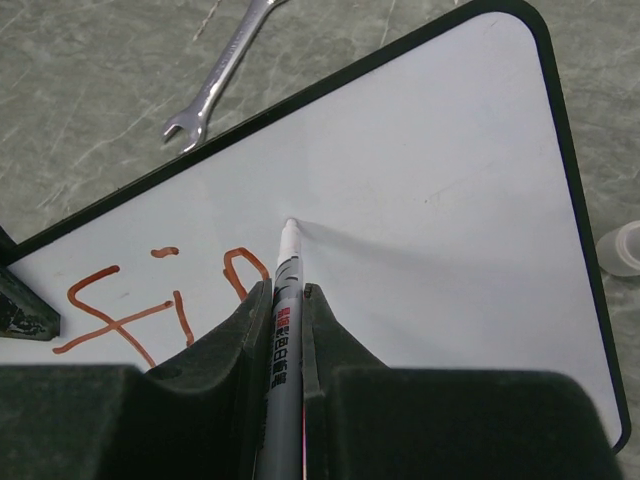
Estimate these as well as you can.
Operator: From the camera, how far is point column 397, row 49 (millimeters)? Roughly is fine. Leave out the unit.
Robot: 157
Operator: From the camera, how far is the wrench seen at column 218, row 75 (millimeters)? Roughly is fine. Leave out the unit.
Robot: 421
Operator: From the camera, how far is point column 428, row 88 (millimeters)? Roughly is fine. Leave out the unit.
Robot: 163
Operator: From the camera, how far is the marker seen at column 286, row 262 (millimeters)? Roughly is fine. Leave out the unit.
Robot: 156
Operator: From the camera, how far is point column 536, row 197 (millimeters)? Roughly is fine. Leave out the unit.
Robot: 186
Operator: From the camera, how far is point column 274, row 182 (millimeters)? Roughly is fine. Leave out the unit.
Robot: 174
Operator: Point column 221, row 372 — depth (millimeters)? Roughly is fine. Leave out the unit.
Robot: 73
